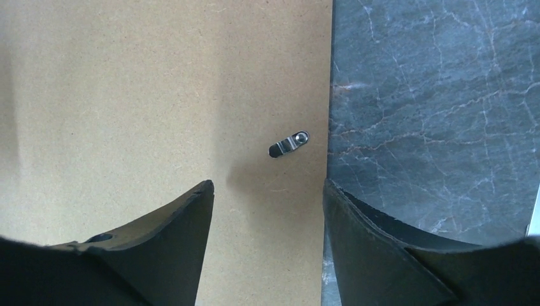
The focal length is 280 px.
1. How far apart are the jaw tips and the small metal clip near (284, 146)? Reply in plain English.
It's 0.024 m.
